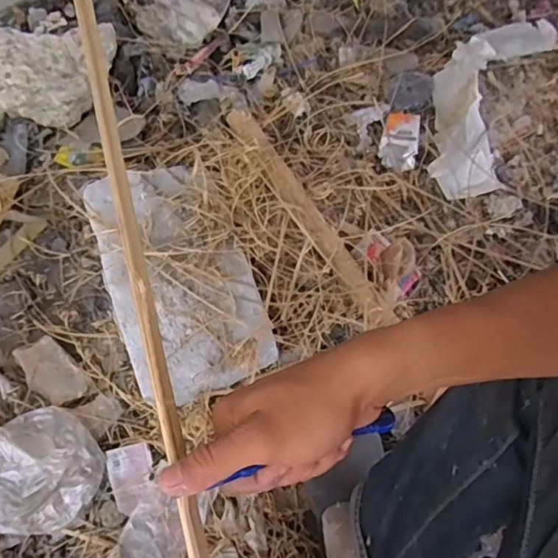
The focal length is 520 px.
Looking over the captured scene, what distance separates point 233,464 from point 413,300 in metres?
0.623

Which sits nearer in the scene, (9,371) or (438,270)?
(9,371)

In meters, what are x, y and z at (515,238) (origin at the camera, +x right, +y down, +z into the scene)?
(0.398, -0.065, 0.906)

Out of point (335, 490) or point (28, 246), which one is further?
point (28, 246)

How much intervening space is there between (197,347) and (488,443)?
0.376 meters

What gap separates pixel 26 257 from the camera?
0.801 meters

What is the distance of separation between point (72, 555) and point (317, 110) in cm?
83.6

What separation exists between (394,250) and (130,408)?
0.451 meters

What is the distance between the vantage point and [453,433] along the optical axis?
1.638 ft

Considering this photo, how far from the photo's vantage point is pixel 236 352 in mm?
694

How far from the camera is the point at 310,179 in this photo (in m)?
0.873

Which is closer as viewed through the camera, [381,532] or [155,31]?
[381,532]

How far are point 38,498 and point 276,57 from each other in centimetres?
87.0

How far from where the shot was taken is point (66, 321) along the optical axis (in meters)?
0.773

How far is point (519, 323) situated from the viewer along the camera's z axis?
29.6 cm

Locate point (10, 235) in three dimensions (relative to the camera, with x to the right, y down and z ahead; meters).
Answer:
(-0.428, -0.068, 0.812)

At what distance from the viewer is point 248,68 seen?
102.2cm

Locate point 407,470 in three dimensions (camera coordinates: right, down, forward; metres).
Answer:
(0.137, 0.205, 0.542)

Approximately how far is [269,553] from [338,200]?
0.546 meters

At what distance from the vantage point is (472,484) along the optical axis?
0.471m

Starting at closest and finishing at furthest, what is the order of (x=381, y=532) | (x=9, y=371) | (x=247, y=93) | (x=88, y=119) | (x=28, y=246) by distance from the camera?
(x=381, y=532), (x=9, y=371), (x=28, y=246), (x=88, y=119), (x=247, y=93)

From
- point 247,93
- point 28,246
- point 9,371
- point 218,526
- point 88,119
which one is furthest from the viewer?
point 247,93

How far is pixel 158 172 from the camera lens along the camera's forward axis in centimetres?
78.5
